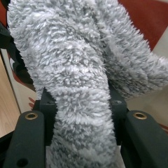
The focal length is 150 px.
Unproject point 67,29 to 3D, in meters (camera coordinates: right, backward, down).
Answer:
(-0.008, -0.074, -0.026)

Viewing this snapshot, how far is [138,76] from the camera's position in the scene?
85 millimetres

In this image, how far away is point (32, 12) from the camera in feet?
0.235

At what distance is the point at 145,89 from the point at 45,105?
0.185 feet

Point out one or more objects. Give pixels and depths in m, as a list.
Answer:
- cloth [73, 70]: 0.073 m

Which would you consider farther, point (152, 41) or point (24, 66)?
point (24, 66)

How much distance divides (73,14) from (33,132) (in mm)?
57

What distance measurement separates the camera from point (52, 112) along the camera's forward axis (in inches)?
2.95

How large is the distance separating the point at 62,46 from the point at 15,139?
0.046m

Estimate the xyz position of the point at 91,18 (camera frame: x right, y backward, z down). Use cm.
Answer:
(0.3, -7.4, -3.2)

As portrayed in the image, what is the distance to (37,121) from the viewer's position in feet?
0.216

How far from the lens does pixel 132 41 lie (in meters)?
0.080

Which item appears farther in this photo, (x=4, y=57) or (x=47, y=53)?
(x=4, y=57)

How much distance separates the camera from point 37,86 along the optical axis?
3.45 inches

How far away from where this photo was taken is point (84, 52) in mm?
75

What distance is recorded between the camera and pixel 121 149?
0.258 ft

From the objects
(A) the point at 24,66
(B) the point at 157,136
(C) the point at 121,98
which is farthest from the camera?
(A) the point at 24,66
